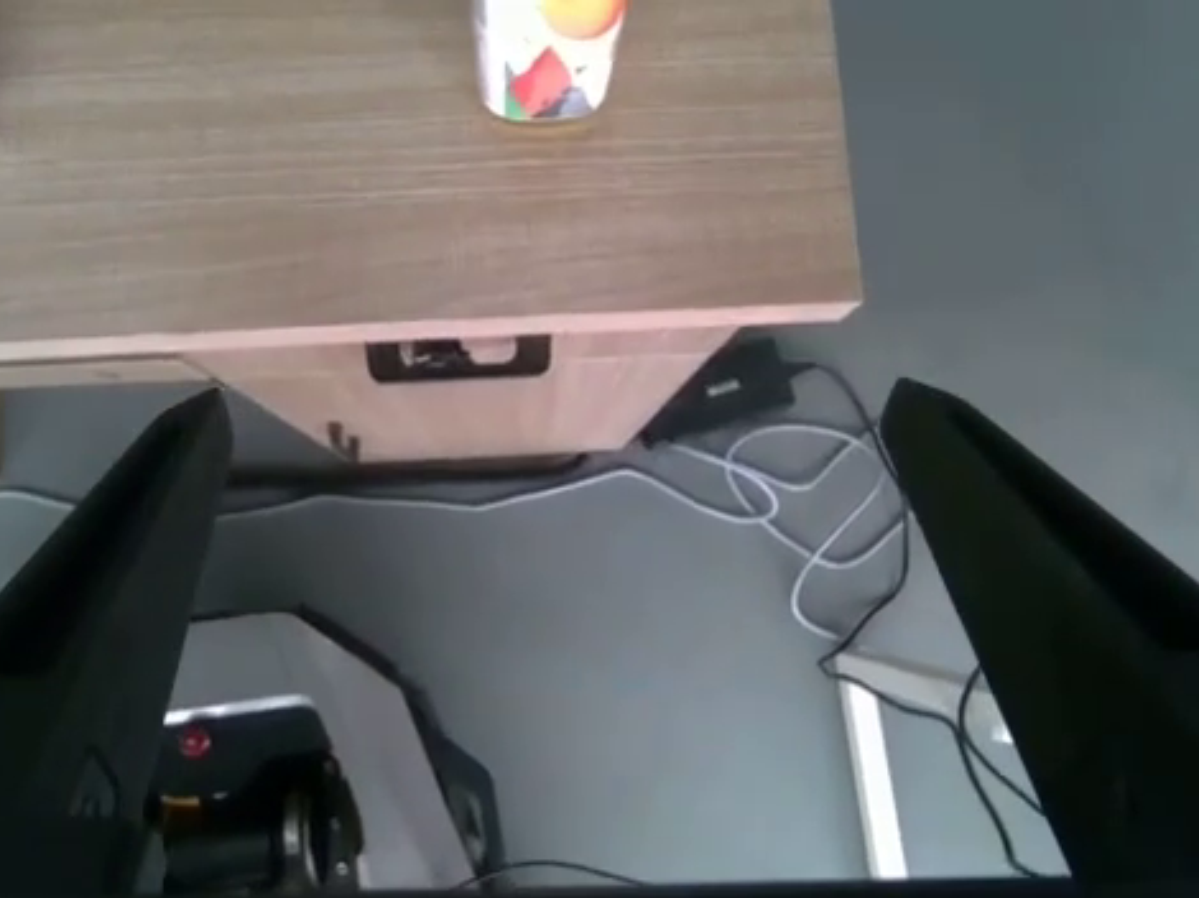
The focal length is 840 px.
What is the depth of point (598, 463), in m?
1.099
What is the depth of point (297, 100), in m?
0.403
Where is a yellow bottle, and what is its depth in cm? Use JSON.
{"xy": [554, 52], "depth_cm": 33.4}
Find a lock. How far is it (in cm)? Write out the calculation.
Pixel: (427, 358)
Edge pixels: (369, 364), (550, 355)
Size in the image = √((550 - 369)² + (364 - 355)²) = 181 px
Real size ≈ 10.4 cm
Distance = focal length × real size / size in the image = 840 × 10.4 / 181 = 48.3 cm
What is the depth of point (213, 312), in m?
0.386
